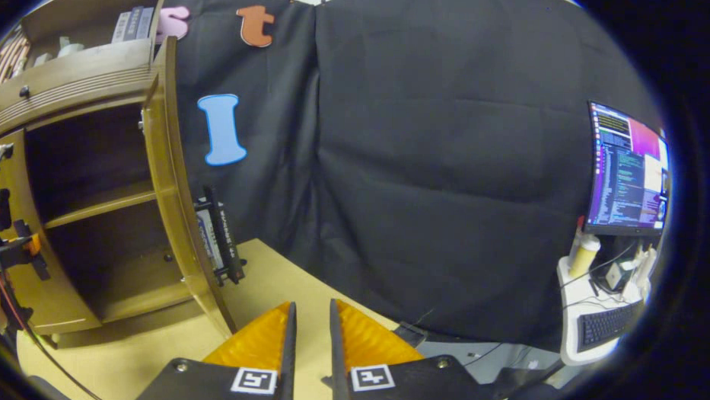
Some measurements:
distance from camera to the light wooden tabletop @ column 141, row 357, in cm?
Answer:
The camera is 27.8 centimetres from the light wooden tabletop @ column 141, row 357.
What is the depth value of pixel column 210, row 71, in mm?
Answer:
It's 687 millimetres away.
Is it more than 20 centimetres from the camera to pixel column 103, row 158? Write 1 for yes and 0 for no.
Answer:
1
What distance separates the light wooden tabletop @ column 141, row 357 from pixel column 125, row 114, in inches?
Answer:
roughly 27.1 inches
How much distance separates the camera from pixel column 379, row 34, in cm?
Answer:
Its depth is about 74.9 centimetres.
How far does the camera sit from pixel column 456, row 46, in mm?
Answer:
612 millimetres from the camera.
